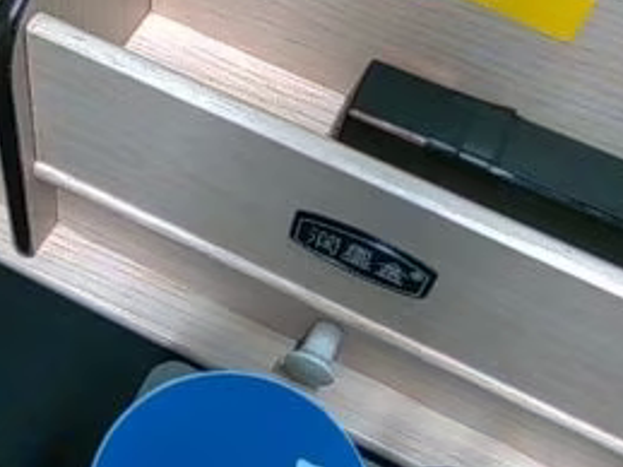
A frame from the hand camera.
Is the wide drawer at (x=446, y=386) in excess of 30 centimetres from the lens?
Nope
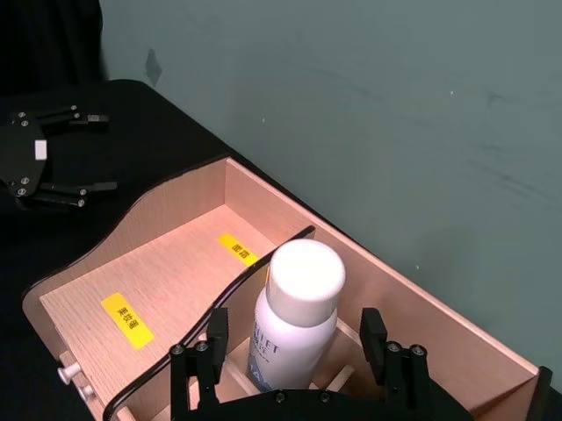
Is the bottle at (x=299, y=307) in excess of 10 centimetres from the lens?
Yep
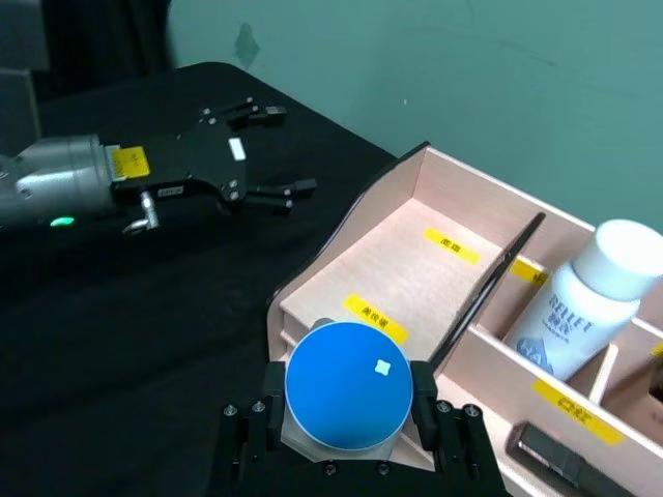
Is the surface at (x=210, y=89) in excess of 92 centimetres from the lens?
Nope
